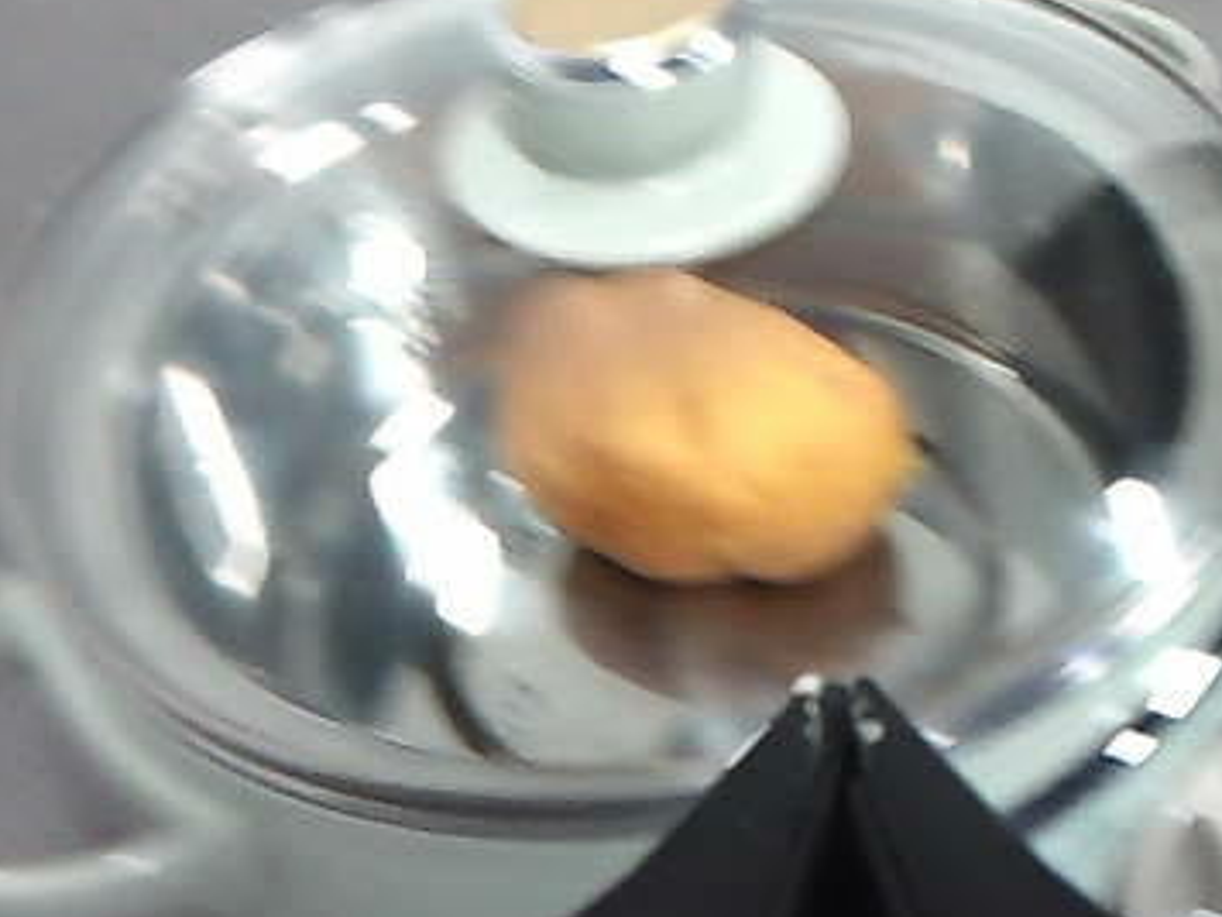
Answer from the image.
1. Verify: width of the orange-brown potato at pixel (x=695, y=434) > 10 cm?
no
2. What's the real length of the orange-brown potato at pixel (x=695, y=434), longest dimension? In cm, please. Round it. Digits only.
9
